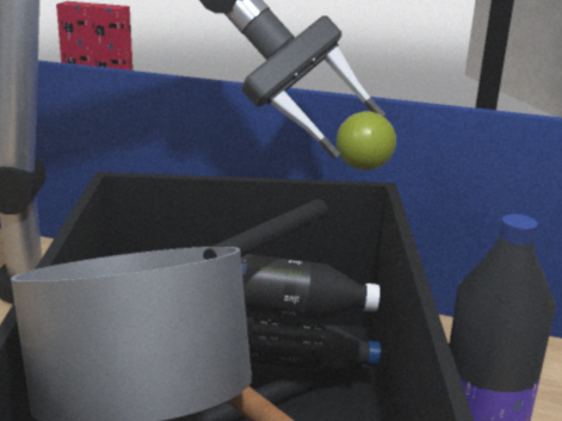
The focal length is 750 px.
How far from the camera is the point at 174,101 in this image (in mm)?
1311

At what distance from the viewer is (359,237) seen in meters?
1.014

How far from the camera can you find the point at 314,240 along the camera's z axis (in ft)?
3.335

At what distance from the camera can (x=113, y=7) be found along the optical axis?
1.736 metres

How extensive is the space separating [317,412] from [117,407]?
0.392 m

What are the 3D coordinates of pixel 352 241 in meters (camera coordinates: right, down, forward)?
(0.096, 0.042, 1.017)

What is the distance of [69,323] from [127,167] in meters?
0.862

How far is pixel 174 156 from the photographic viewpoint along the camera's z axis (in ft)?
4.447

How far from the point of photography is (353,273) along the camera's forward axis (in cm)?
103.8

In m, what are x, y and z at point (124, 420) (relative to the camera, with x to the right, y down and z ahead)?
(-0.118, 0.159, 0.561)

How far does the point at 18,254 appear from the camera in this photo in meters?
1.069

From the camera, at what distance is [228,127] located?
4.263ft

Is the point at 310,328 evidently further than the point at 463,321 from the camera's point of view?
Yes

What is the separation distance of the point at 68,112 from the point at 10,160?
0.398 metres

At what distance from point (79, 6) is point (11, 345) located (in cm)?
127.8
